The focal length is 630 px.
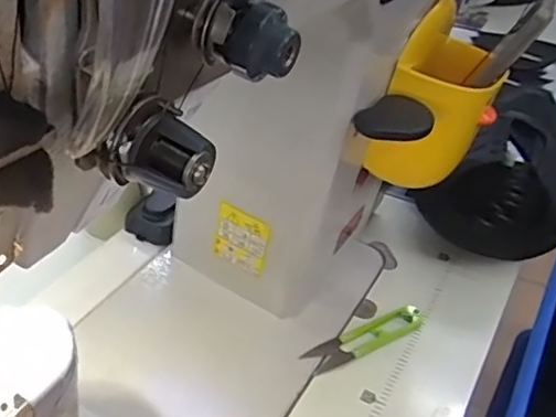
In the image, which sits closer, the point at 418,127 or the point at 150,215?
the point at 418,127

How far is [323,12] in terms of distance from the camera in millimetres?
353

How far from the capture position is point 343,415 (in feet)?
1.569

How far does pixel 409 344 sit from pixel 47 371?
34.2 centimetres

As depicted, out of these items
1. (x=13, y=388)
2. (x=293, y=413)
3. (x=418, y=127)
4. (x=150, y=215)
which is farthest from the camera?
(x=150, y=215)

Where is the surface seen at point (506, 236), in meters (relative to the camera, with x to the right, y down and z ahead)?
(0.205, 0.025, 0.574)

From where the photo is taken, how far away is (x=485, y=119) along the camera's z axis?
487 mm

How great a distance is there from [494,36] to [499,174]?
2.210 feet

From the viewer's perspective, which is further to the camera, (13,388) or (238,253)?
(238,253)

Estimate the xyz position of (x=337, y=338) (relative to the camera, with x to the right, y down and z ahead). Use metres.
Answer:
(0.049, 0.109, 0.531)

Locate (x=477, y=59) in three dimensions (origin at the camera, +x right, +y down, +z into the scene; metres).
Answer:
(0.160, -0.120, 0.514)

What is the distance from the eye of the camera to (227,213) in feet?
1.660

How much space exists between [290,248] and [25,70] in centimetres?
42.7

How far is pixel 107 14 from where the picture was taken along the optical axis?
0.489 ft

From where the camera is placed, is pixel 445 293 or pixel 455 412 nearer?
pixel 455 412

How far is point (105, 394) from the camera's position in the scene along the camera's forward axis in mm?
446

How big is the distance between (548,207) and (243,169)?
28.5cm

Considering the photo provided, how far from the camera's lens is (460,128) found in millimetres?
480

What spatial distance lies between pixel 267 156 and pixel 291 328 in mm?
151

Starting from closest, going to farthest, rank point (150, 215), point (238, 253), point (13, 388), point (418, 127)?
point (13, 388), point (418, 127), point (238, 253), point (150, 215)

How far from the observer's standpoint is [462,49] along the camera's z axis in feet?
1.675

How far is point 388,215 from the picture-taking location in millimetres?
680

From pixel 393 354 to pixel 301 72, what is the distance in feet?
0.822
